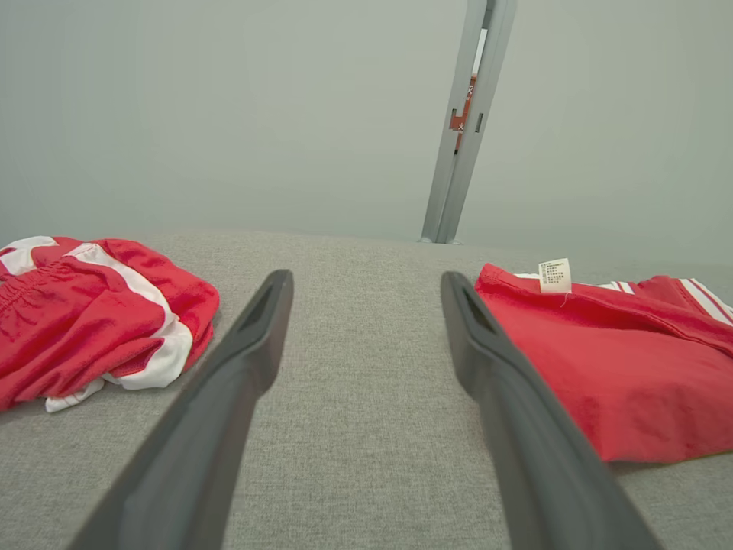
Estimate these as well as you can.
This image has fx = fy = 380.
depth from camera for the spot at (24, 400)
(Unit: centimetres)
around 20.4 centimetres
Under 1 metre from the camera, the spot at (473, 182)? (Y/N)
Y
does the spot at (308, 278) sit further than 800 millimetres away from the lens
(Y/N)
N
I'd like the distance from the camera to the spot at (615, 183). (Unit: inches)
around 30.1 inches
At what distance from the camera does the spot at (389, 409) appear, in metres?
around 0.243 metres
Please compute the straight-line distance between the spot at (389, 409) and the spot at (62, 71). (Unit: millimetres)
around 764 millimetres
